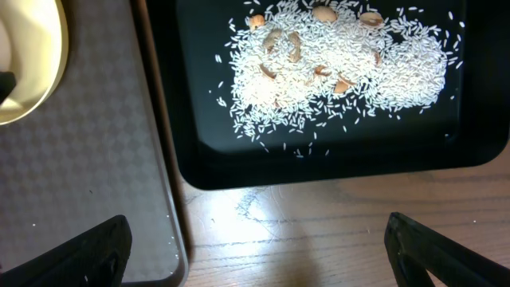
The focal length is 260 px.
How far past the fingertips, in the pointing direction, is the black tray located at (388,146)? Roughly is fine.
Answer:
About 16 centimeters
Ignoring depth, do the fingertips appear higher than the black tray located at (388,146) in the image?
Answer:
No
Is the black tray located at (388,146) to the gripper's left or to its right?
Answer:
Right
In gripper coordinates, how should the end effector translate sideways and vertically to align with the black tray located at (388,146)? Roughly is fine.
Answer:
Right 13 centimeters; down 4 centimeters
